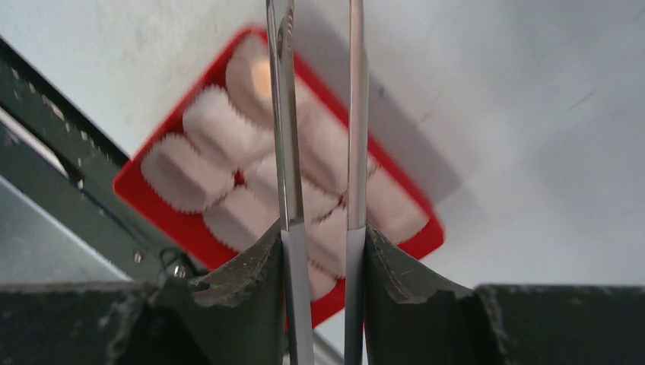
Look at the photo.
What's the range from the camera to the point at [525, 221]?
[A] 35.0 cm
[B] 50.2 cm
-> A
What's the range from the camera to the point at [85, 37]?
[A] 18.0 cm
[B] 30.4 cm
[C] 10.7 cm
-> B
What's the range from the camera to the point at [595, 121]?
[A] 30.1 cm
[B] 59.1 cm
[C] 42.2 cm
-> A
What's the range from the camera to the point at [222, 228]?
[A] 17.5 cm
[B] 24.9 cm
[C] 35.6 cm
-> C
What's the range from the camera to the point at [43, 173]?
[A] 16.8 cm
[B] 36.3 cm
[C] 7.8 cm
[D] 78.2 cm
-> B
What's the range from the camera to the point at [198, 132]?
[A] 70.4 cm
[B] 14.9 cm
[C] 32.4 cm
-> C
